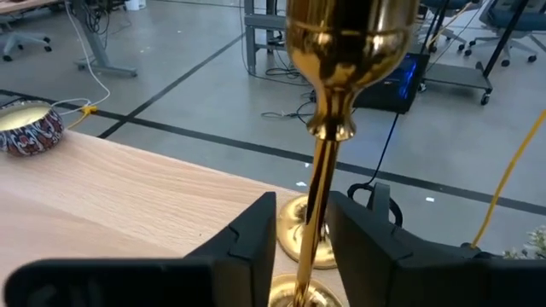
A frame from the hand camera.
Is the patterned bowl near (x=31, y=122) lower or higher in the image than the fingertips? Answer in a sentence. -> In the image, the patterned bowl near (x=31, y=122) appears higher than the fingertips.
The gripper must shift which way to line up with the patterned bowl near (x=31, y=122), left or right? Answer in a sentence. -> I'd say left.
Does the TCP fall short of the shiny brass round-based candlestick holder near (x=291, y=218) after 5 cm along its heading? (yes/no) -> yes
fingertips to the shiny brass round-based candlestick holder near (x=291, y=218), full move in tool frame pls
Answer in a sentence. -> Move the gripper 0.3 cm to the right, 6.8 cm down and 9.0 cm forward.
